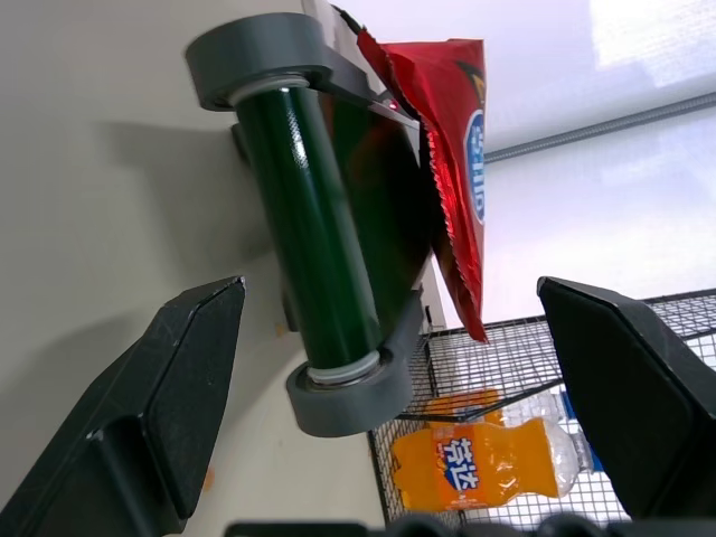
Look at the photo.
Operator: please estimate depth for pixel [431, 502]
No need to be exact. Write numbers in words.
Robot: thirty-three centimetres
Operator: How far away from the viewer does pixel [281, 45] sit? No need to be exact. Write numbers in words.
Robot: twelve centimetres
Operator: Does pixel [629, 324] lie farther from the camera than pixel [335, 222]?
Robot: no
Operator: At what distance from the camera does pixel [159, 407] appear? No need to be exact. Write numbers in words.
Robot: six centimetres
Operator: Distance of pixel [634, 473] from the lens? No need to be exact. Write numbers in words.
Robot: seven centimetres
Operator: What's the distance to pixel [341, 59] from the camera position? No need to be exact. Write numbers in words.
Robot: fifteen centimetres
